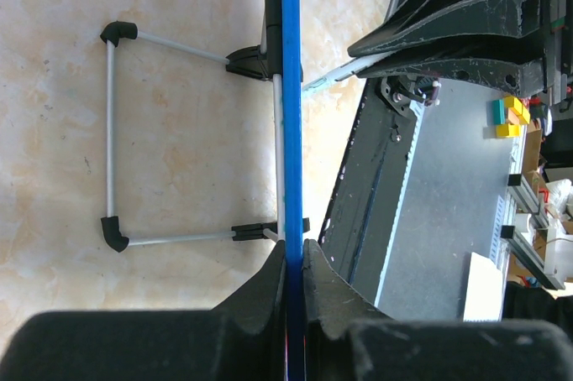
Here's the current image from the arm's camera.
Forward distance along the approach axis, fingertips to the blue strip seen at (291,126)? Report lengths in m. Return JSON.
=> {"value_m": 0.011}
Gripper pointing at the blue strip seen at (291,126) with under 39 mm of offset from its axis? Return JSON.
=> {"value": false}
